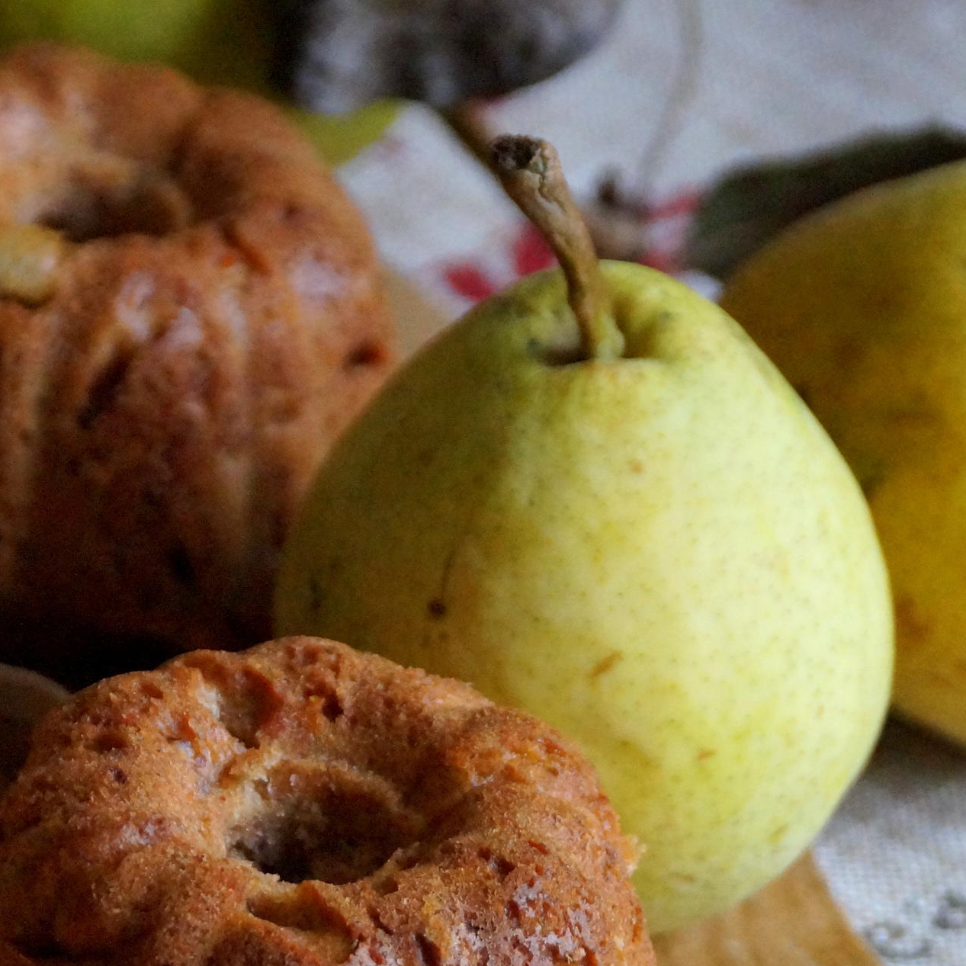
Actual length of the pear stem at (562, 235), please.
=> About 2.5 centimeters
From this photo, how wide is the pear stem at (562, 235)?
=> About 0.4 centimeters
